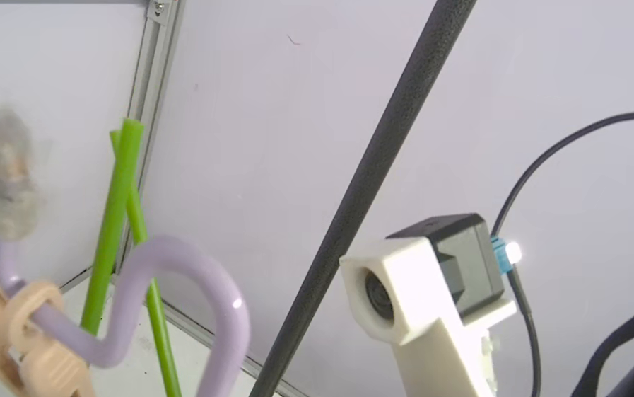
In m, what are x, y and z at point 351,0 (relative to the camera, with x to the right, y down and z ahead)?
(0.031, -0.190, 0.525)

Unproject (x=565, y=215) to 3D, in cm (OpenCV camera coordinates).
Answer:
(25.0, 2.0, 52.9)

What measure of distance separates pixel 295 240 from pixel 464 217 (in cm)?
46.1

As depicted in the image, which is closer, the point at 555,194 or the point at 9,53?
the point at 9,53

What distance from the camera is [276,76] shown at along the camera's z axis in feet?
1.87

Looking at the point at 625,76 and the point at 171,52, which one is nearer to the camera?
the point at 625,76

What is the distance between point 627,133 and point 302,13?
13.22 inches

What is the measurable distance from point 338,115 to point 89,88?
0.28m

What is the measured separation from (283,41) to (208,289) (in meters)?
0.52

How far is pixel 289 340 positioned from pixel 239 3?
1.277ft

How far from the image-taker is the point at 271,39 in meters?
0.56

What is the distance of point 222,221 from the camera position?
25.70 inches

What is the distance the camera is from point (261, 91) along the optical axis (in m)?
0.58

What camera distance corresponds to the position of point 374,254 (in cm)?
16.7

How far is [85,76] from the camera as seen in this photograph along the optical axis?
20.04 inches

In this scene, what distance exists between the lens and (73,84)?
0.49 meters

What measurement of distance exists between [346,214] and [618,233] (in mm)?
372

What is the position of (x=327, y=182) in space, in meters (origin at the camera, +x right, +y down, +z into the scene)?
(0.008, -0.015, 0.591)

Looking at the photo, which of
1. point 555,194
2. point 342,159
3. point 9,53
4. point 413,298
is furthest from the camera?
point 342,159

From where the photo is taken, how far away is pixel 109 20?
0.51 meters

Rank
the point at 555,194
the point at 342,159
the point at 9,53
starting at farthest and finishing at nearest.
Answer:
the point at 342,159, the point at 555,194, the point at 9,53

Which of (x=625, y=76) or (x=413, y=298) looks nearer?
(x=413, y=298)

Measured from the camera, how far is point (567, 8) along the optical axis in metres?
0.48
